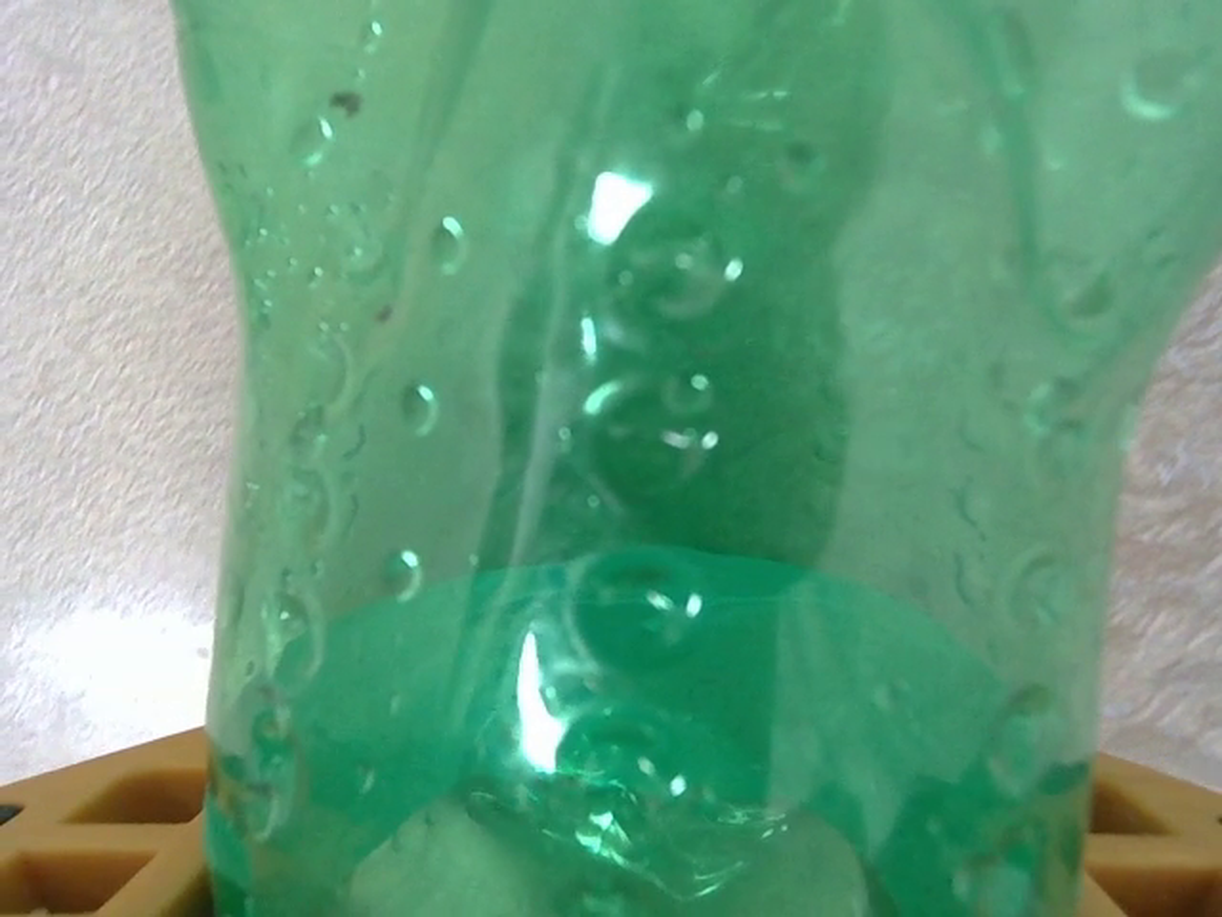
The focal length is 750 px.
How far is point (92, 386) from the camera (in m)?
0.089
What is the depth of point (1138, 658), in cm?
9.1
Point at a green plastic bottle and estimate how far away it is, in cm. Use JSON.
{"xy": [537, 300], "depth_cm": 7.3}
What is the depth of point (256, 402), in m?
0.089
